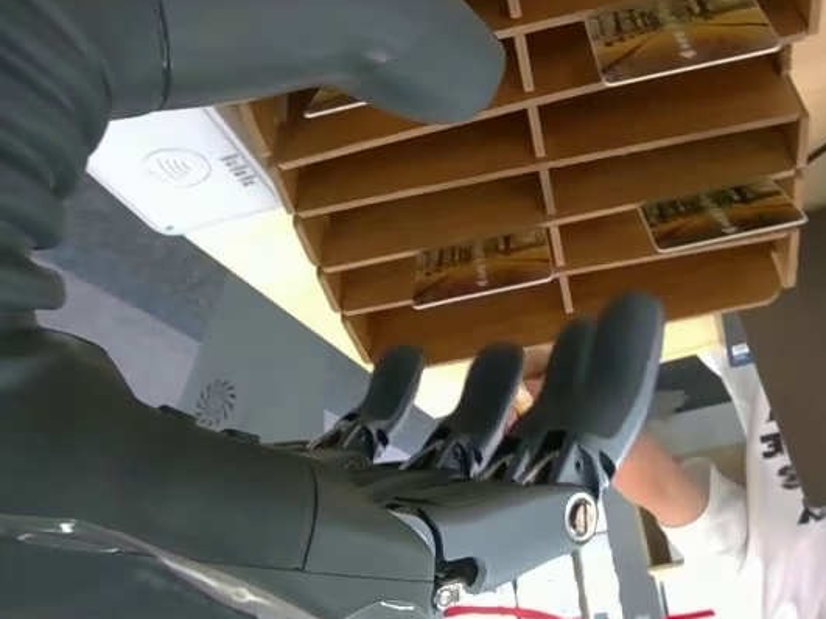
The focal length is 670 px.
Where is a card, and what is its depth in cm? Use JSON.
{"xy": [672, 33], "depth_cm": 21.2}
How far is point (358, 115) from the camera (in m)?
0.257
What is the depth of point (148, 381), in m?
2.206
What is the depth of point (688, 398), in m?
3.125
